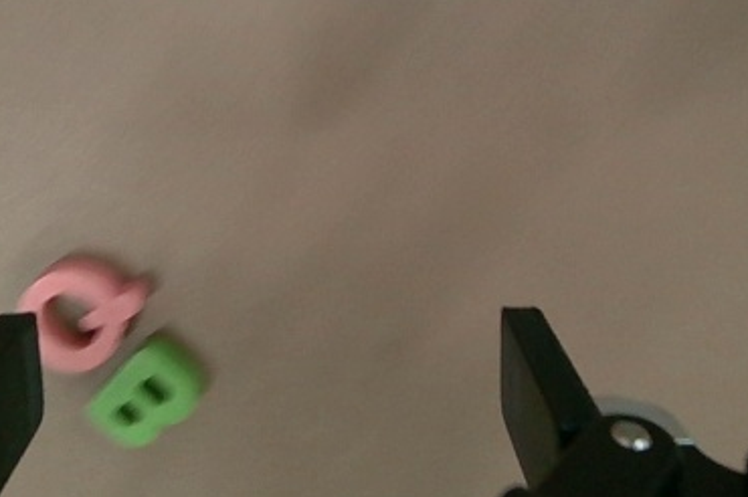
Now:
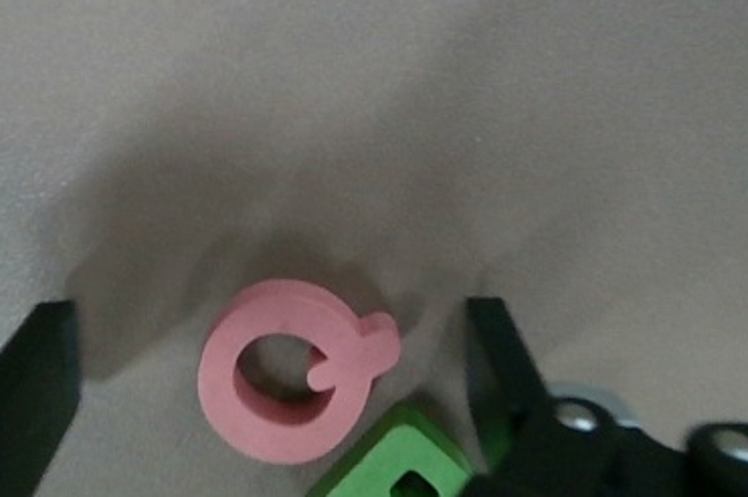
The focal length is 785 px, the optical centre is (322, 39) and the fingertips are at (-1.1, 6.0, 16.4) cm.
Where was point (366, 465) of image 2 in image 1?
[125, 373]
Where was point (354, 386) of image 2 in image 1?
[114, 325]
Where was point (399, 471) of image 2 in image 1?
[145, 376]
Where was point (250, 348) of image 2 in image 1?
[52, 301]
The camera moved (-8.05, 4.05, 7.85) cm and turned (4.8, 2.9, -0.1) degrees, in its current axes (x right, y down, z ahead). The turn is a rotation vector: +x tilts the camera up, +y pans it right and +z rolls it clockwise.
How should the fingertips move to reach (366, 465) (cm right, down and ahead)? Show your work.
Same point in image 1: (125, 373)
Lens distortion: small
Corrected for the turn = (125, 373) rotated by (-4.8, -2.9, 0.1) degrees = (72, 459)
Parallax in x = 72 − 366 = -294 px
Pixels from centre = 72 − 322 = -250 px
Depth = (focal length × move right − pixels from centre × move ahead) ÷ parallax = (785 × (-8.05) − (-250) × 7.85) ÷ (-294) = (-6319.25 − (-1962.5)) ÷ (-294) = -4356.75 ÷ (-294) = 14.8 cm
Right of the camera = (x − centre x) × depth ÷ focal length = (366 − 322) × 14.8 ÷ 785 = 0.8 cm
Down from the camera = (y − centre y) × depth ÷ focal length = (465 − 39) × 14.8 ÷ 785 = 8.0 cm
Offset = (right, down, depth) − fingertips = (0.8, 8.0, 14.8) − (-1.1, 6.0, 16.4) = (1.9, 2.0, -1.6) cm
Is that point where the fingertips would close? no
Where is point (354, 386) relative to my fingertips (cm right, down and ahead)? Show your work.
Same point in image 1: (114, 325)
Lens distortion: small
Corrected for the turn = (114, 325) rotated by (-4.8, -2.9, 0.1) degrees = (62, 407)
Parallax in x = 62 − 354 = -292 px
Pixels from centre = 62 − 322 = -260 px
Depth = (focal length × move right − pixels from centre × move ahead) ÷ parallax = (785 × (-8.05) − (-260) × 7.85) ÷ (-292) = (-6319.25 − (-2041)) ÷ (-292) = -4278.25 ÷ (-292) = 14.7 cm
Right of the camera = (x − centre x) × depth ÷ focal length = (354 − 322) × 14.7 ÷ 785 = 0.6 cm
Down from the camera = (y − centre y) × depth ÷ focal length = (386 − 39) × 14.7 ÷ 785 = 6.5 cm
Offset = (right, down, depth) − fingertips = (0.6, 6.5, 14.7) − (-1.1, 6.0, 16.4) = (1.7, 0.5, -1.7) cm
Is that point where the fingertips would close? yes
